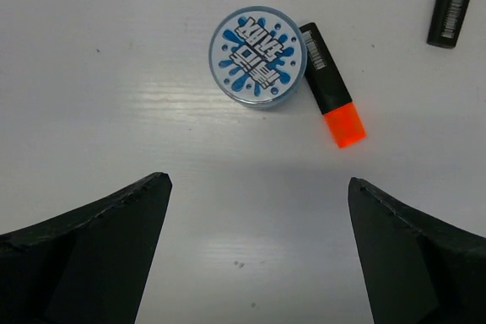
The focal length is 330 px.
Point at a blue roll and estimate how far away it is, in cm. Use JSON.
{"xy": [253, 57], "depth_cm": 21.2}
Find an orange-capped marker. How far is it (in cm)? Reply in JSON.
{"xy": [331, 86], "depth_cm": 26.8}
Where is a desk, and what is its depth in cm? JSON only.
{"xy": [101, 93], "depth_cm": 28.0}
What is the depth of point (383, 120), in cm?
28.4
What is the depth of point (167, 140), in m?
0.283
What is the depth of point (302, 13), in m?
0.276
